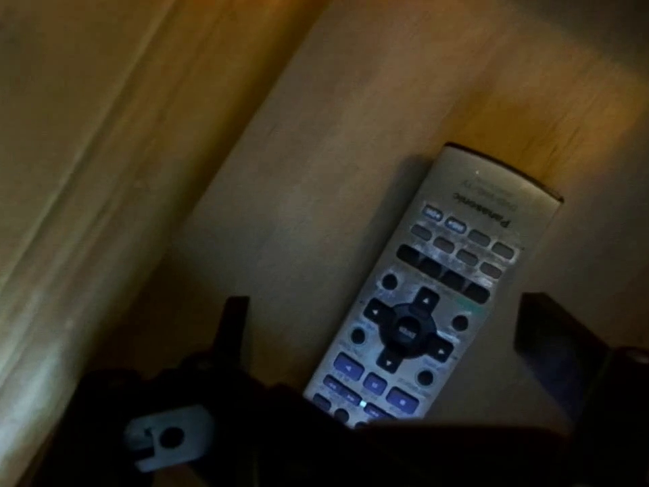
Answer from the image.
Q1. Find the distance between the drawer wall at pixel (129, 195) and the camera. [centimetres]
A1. The camera sees the drawer wall at pixel (129, 195) at a depth of 9.1 cm.

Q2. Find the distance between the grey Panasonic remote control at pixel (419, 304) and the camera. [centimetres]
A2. The camera sees the grey Panasonic remote control at pixel (419, 304) at a depth of 20.7 cm.

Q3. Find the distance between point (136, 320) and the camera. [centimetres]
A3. The camera sees point (136, 320) at a depth of 25.5 cm.

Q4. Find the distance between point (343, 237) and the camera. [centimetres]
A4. The camera sees point (343, 237) at a depth of 23.5 cm.

